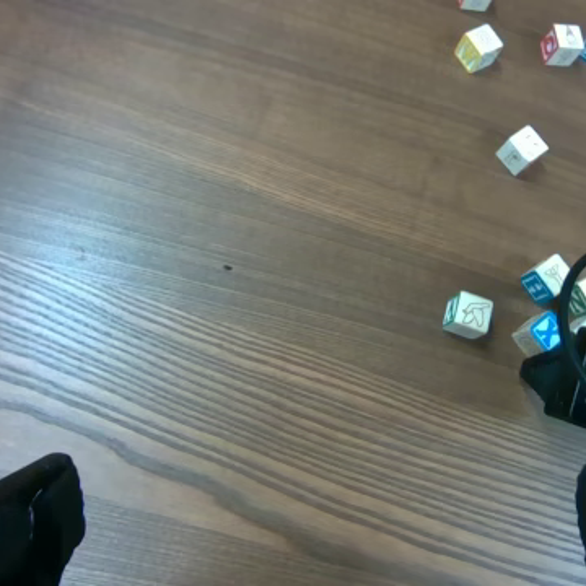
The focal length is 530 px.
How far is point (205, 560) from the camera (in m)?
0.381
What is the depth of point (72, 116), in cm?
45.5
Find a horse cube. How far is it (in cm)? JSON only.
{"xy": [560, 43], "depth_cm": 54.2}
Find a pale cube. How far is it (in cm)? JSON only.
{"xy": [524, 147], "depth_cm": 49.8}
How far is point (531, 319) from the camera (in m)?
0.471
